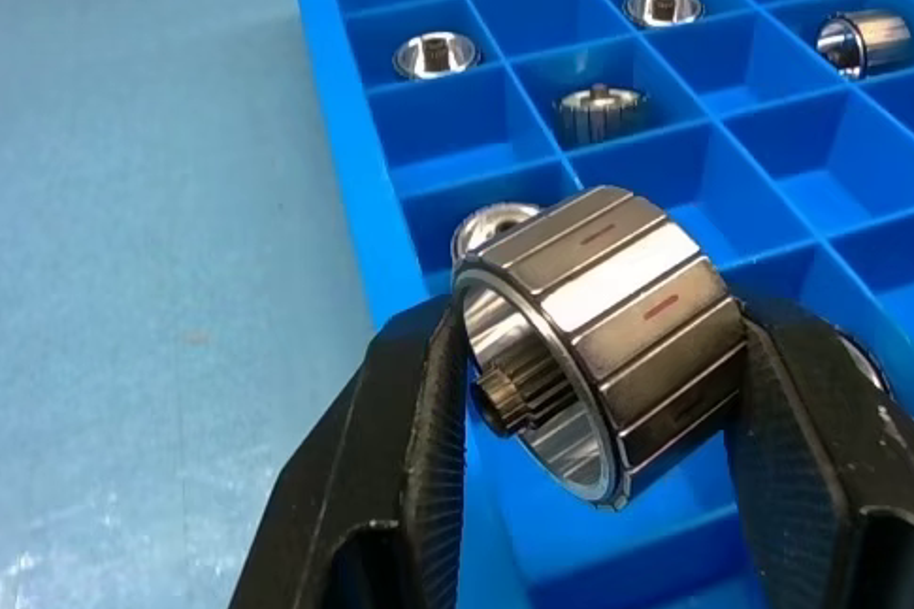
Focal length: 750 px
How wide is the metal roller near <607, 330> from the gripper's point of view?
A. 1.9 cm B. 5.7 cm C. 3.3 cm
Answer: C.
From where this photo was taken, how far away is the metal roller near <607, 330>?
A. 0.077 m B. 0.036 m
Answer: A.
